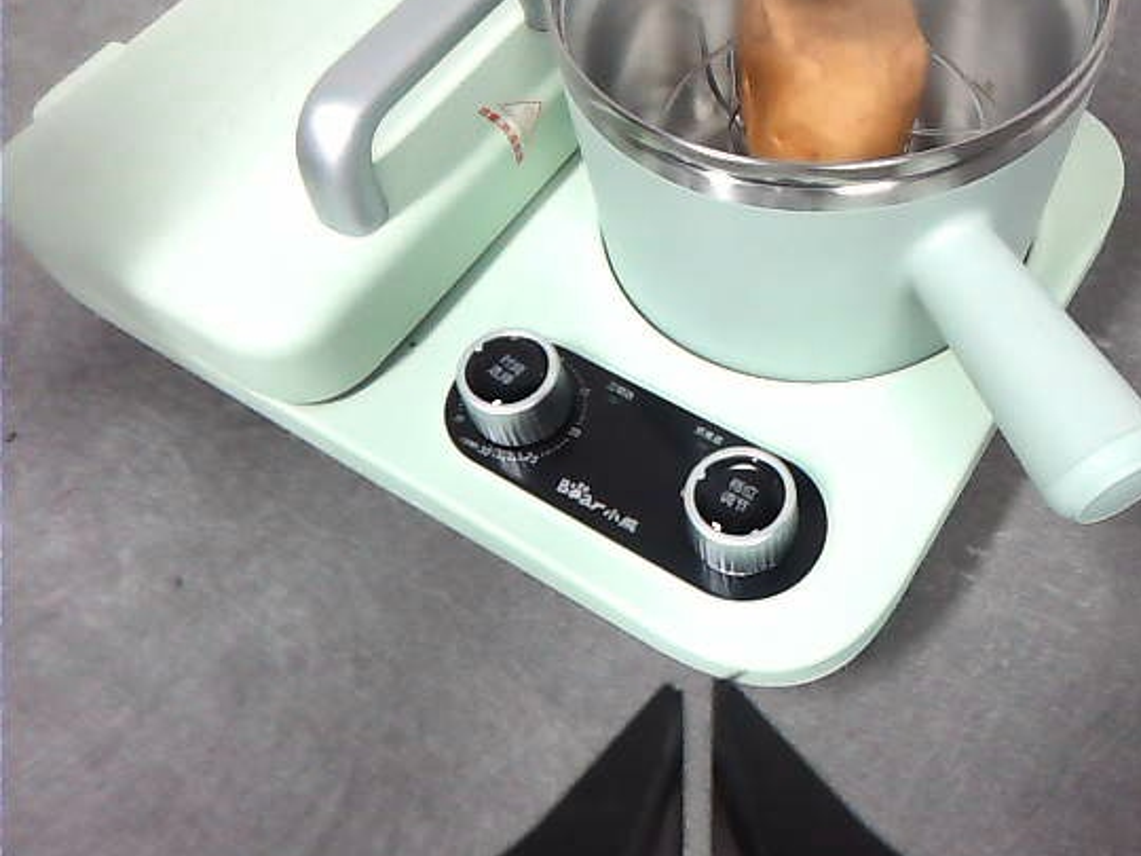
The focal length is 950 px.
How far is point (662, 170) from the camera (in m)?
0.250
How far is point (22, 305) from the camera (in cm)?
42.8
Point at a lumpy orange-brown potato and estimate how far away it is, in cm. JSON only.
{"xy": [833, 56], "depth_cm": 26.7}
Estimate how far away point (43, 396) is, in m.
0.402
